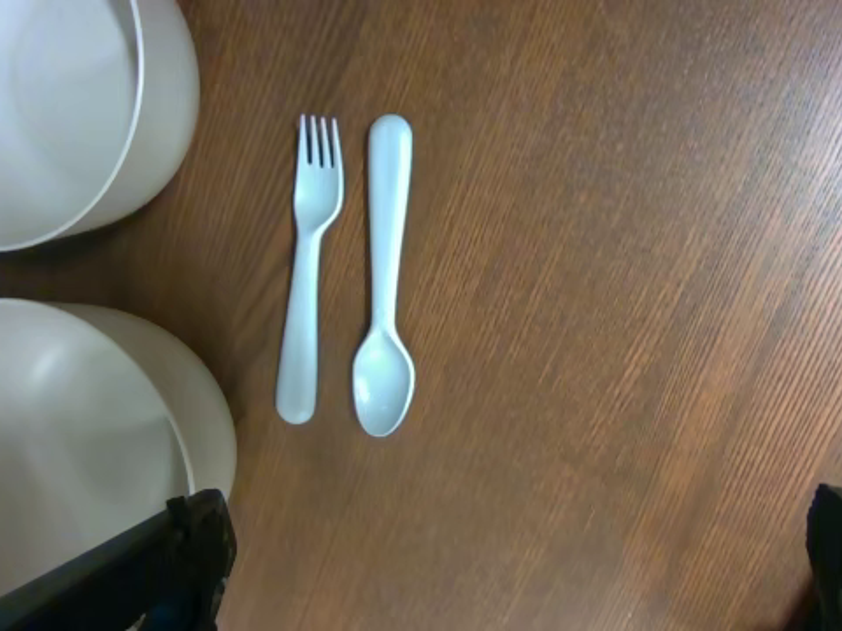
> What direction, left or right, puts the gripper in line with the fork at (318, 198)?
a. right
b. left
b.
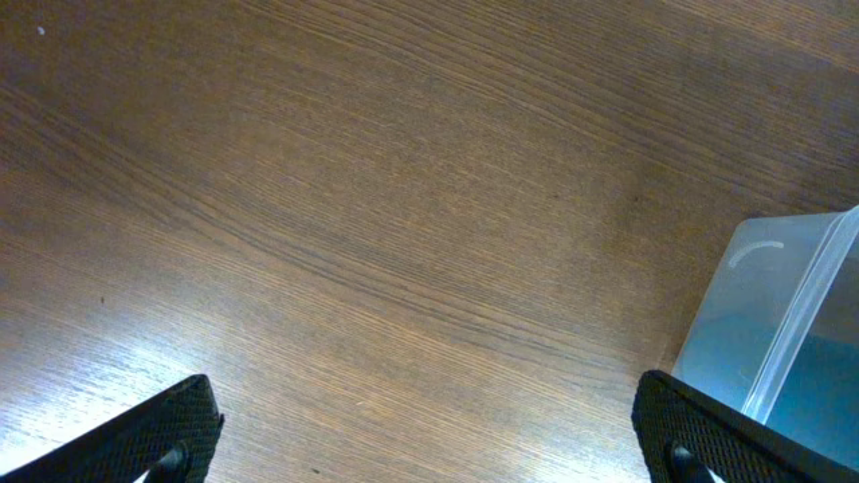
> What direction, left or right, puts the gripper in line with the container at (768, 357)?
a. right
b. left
a.
